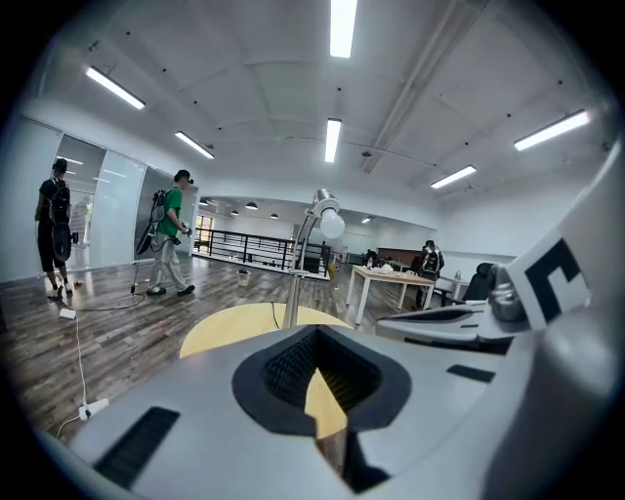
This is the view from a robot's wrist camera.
Operator: Estimate the camera's range to the spot at pixel 230,277.
Robot: The camera is 3.02 m from the spot at pixel 230,277.
Operator: the depth at the spot at pixel 264,196?
Robot: It's about 4.22 m away.
Operator: Could you estimate how far the spot at pixel 257,143 is from the camera?
Robot: Around 3.50 m.
Operator: Find the depth of the spot at pixel 281,272.
Robot: Maybe 4.25 m.
Operator: Check which of the spot at pixel 404,288 and the spot at pixel 416,211 is farther from the camera.
Robot: The spot at pixel 416,211 is the farther one.
